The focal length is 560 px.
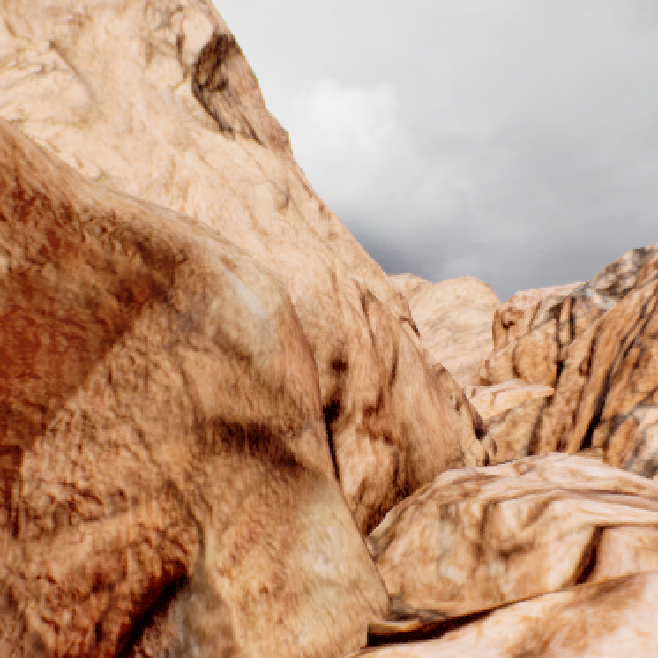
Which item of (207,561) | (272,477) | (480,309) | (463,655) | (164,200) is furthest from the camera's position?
(480,309)

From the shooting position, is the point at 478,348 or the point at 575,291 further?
the point at 478,348

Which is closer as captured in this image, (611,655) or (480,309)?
(611,655)

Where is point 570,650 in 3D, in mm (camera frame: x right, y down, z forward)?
(1799, 2393, 3874)

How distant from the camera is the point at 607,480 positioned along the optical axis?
8.20 metres

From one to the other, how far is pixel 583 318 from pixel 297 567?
30665mm

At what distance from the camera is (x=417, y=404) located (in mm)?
10741

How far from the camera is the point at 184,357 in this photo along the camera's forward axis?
19.3 feet

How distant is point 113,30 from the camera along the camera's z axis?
11398mm

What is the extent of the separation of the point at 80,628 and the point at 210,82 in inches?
442

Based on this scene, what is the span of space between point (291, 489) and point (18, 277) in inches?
137

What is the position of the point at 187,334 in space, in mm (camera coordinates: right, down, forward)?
(-1428, 78, 6053)

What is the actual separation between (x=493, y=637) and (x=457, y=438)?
7090 millimetres

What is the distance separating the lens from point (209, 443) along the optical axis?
569 cm

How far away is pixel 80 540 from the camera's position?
13.6ft

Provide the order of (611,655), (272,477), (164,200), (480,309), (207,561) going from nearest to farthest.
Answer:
(611,655) < (207,561) < (272,477) < (164,200) < (480,309)

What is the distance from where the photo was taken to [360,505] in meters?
8.74

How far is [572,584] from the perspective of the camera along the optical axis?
16.3 ft

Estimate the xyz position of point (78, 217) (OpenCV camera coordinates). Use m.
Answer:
(-2.17, -0.95, 5.33)

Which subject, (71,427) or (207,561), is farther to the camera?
(207,561)

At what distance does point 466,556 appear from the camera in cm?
641

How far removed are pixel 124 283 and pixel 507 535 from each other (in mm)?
4796

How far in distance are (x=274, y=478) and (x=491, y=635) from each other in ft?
9.08
